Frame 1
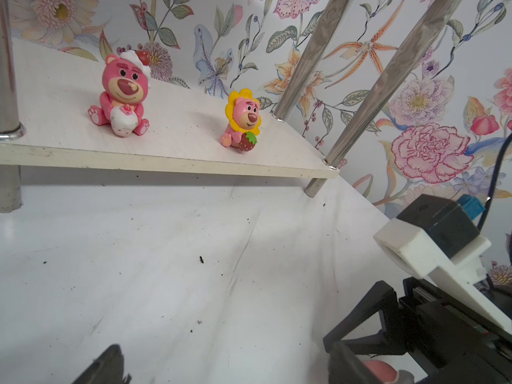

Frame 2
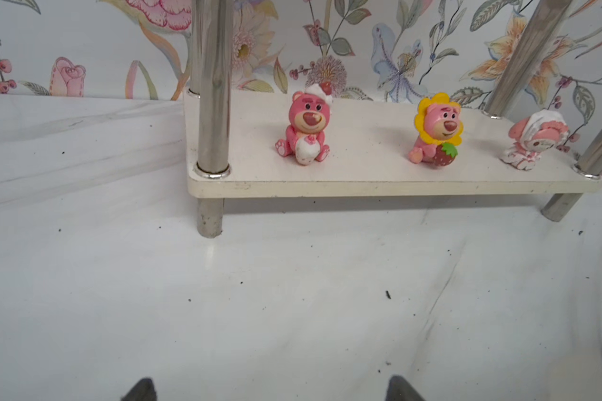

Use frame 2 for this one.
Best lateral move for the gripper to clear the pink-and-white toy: left.
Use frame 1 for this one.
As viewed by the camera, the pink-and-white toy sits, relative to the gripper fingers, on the left.
